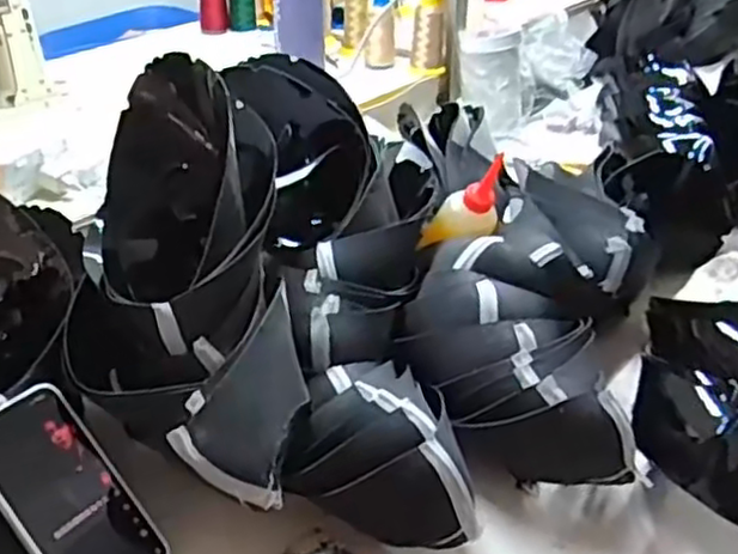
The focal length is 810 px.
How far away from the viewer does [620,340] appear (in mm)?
872

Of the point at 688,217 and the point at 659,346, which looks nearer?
the point at 659,346

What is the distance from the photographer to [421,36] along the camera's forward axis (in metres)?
1.28

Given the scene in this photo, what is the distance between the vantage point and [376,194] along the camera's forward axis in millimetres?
785

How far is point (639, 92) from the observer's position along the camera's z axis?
1.20m

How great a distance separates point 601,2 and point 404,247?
1.09 meters

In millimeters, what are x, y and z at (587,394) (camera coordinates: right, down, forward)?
(163, 88, 631)

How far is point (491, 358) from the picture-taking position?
67.1 centimetres

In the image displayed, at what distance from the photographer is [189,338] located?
0.59 metres

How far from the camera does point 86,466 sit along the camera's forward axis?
593mm

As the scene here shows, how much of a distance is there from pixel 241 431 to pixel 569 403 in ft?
0.83

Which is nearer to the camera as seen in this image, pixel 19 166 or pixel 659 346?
pixel 659 346

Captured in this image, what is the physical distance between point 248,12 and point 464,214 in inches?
32.47

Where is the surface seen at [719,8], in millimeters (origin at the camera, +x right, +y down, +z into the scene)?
(670, -518, 1616)

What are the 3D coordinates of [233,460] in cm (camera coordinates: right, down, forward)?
(-9.4, 12.5, 54.9)

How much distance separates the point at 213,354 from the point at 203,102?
0.726 ft

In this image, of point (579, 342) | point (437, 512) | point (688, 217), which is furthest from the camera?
point (688, 217)

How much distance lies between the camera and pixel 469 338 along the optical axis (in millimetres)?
688

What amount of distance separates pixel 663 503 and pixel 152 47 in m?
1.13

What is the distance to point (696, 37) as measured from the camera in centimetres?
152.3

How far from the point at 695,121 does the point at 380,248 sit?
20.85 inches

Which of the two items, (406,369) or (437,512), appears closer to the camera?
(437,512)

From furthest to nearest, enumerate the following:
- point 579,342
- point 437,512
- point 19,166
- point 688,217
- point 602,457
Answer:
1. point 688,217
2. point 19,166
3. point 579,342
4. point 602,457
5. point 437,512
